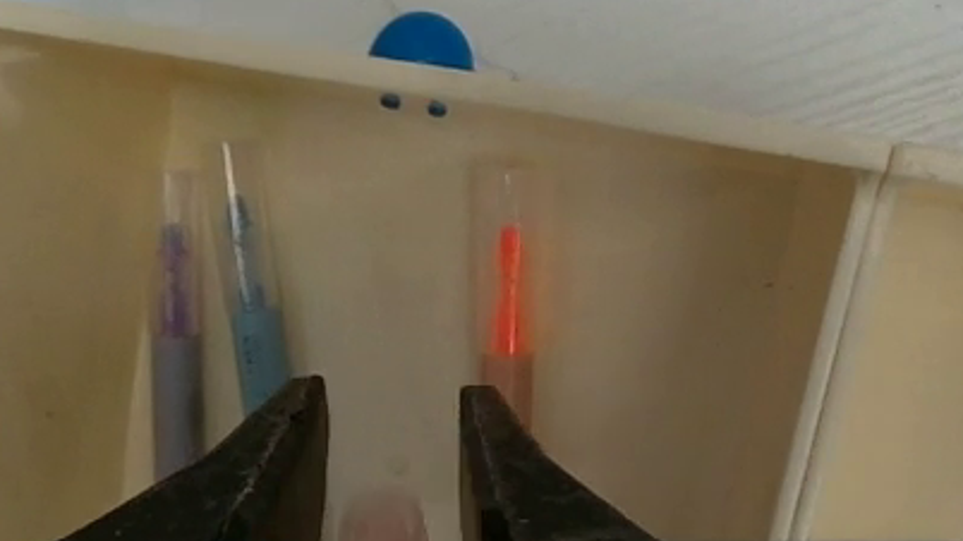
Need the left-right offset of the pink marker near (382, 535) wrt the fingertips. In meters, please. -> 0.005 m left.
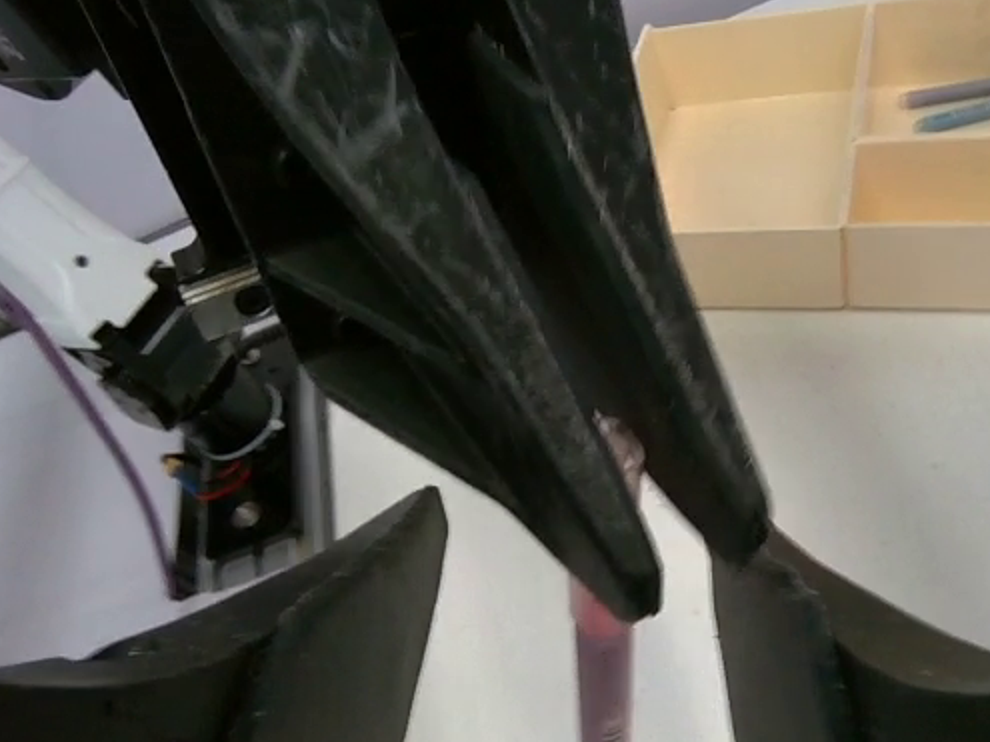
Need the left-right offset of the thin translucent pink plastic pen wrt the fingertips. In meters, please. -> 0.006 m right.
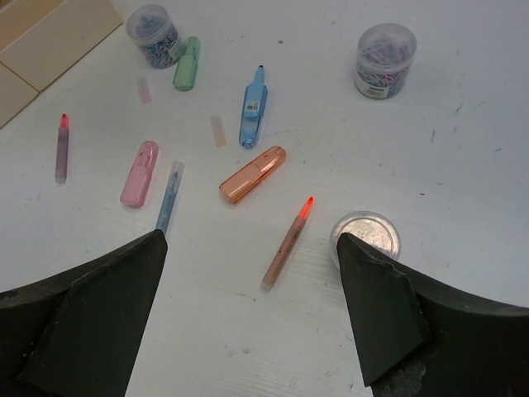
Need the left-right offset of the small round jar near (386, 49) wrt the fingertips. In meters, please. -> 0.131 m right.
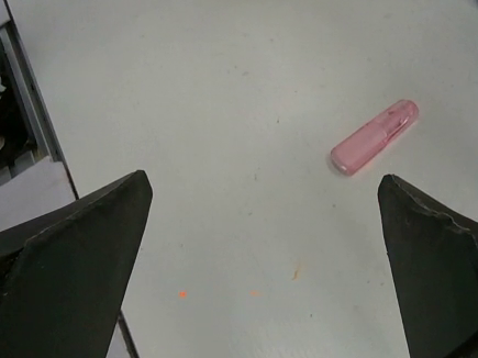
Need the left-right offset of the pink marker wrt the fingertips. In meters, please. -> 0.080 m right.
